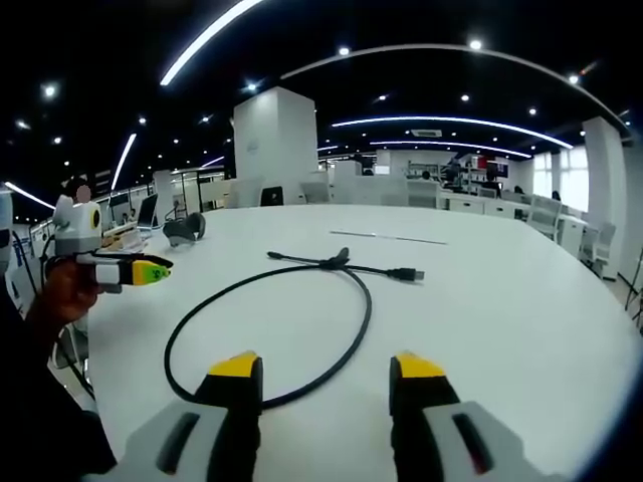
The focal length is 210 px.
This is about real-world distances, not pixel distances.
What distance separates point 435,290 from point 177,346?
30.7 centimetres

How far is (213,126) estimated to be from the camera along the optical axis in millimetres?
3595

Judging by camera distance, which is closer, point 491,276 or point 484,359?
point 484,359

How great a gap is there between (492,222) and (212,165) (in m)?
6.696

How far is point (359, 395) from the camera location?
0.122 meters

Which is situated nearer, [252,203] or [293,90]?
[252,203]

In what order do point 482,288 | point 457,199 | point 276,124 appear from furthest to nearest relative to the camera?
point 276,124 > point 457,199 > point 482,288

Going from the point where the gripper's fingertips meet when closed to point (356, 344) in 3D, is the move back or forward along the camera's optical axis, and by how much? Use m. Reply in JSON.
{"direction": "forward", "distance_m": 0.036}

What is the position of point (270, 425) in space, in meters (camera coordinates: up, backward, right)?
(-0.108, -0.099, -0.033)

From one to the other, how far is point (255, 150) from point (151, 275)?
3234mm

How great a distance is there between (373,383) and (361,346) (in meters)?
0.041

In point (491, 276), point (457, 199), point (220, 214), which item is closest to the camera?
point (491, 276)

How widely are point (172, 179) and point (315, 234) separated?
6.871 m

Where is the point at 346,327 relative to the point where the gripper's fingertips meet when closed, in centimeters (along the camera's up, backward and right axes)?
(-1.4, -6.8, 1.1)

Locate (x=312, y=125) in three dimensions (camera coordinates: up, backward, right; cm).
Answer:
(228.2, -317.5, -18.0)

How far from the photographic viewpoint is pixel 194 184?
5.423 m

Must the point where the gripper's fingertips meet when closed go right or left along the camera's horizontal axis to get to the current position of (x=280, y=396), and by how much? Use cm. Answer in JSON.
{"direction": "left", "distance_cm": 4.1}

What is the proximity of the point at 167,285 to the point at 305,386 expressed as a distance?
319mm

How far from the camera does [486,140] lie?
4.153 meters

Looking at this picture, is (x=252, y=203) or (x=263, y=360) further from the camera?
(x=252, y=203)

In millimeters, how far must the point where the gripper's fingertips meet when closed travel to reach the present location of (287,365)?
58

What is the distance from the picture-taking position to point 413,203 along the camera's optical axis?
2.115m

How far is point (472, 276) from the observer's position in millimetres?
263

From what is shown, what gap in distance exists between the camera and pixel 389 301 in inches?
9.16

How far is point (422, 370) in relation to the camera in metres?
0.083

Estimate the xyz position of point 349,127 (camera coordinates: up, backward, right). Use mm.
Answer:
(3526, -4981, 704)

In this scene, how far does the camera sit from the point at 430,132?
15.698ft
